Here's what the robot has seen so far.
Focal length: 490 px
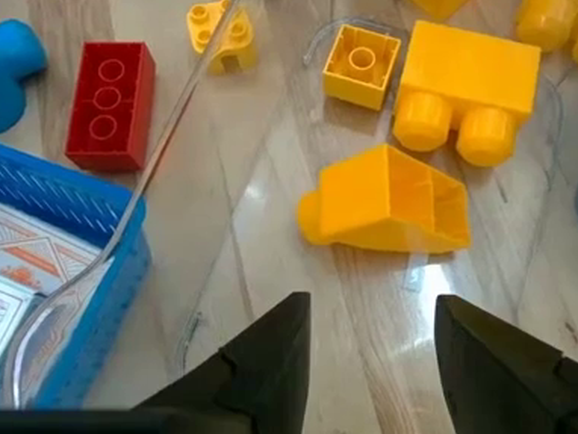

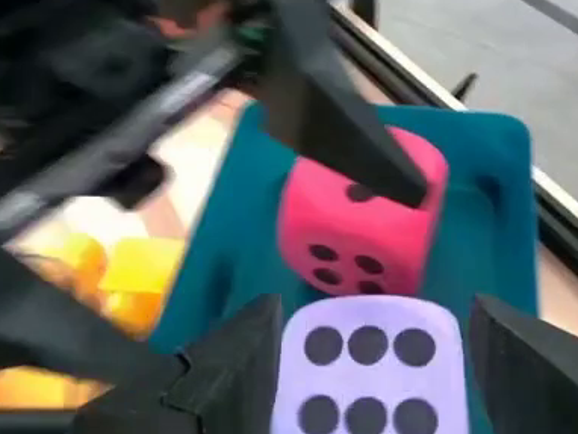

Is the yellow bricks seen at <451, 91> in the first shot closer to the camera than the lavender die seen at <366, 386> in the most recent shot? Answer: No
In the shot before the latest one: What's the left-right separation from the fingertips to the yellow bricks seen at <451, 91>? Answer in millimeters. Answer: Right by 47 millimetres
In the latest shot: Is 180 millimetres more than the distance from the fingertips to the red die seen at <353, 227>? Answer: Yes
